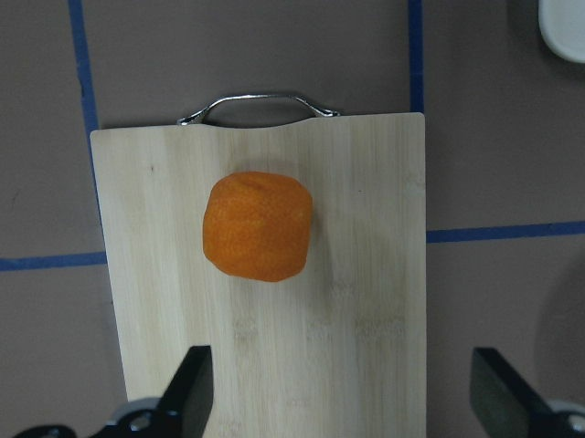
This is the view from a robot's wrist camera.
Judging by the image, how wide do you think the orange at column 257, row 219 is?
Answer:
6.8 cm
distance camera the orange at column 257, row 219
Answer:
25.4 cm
